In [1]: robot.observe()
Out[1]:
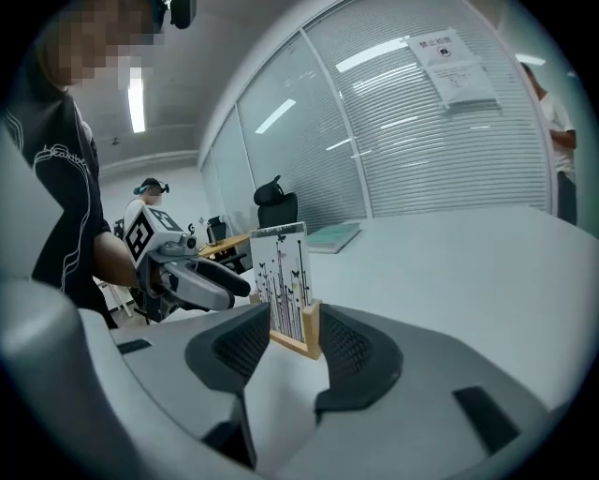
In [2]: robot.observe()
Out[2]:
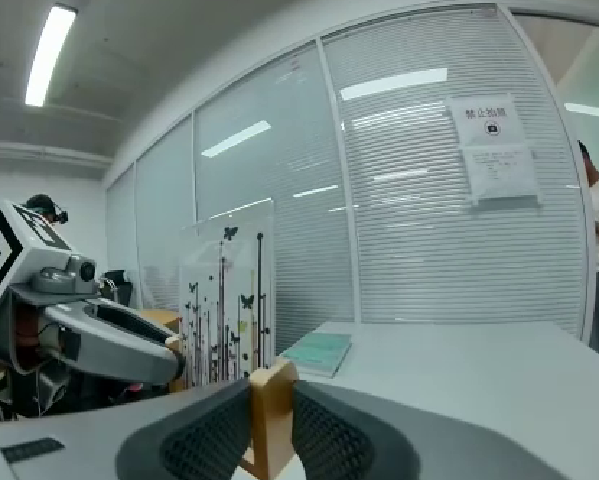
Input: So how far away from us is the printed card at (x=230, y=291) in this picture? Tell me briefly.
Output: 108 mm or so.
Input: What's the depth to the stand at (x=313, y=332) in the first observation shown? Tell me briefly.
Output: Somewhere near 124 mm.
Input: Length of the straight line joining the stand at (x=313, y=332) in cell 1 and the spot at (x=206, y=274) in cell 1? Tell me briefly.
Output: They're about 182 mm apart.
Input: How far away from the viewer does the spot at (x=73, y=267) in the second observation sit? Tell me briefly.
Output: 133 mm from the camera.
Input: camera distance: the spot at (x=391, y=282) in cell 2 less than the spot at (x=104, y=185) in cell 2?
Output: Yep.
